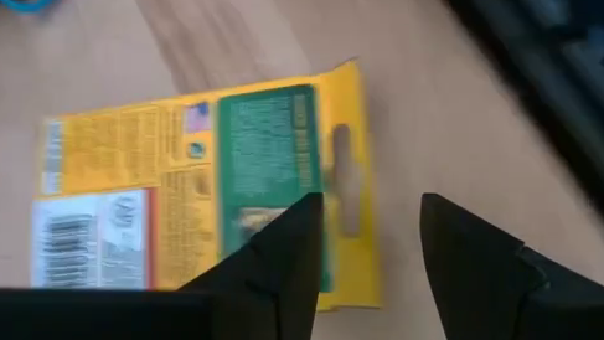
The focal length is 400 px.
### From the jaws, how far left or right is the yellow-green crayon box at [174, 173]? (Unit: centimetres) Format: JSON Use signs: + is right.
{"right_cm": -6.1}

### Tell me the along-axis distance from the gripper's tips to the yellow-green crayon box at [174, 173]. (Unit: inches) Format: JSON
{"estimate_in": 0.8}

